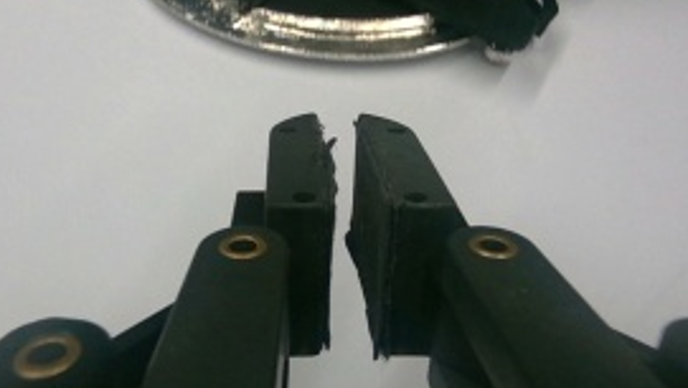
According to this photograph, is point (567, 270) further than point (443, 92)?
No

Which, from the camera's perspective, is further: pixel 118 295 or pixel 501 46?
pixel 501 46

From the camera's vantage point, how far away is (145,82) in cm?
19.9

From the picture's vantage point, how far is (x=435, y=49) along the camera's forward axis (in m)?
0.198

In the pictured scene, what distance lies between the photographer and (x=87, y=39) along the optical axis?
0.702ft

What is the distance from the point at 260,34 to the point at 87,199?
87 millimetres

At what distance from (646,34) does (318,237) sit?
17.7cm

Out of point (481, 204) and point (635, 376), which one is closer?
point (635, 376)

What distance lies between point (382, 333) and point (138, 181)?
117 mm

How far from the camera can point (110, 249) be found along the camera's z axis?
0.160 m

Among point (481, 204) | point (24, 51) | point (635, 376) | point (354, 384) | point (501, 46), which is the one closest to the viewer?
point (635, 376)

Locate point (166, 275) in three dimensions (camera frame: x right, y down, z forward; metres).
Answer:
(-0.051, 0.023, 0.155)

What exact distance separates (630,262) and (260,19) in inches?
5.79

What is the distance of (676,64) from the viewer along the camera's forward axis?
0.195m

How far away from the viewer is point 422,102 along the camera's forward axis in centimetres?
18.9

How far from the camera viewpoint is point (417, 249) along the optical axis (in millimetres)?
81

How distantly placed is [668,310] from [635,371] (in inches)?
4.20

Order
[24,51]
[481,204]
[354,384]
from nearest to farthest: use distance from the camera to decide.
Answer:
[354,384] < [481,204] < [24,51]

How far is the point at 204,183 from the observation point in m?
0.173

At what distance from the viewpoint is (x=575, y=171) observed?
17.2cm

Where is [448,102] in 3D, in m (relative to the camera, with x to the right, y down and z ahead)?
(0.035, -0.031, 0.189)

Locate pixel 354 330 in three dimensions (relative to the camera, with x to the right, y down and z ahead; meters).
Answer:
(0.002, 0.036, 0.145)

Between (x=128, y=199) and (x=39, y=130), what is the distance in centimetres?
4.9
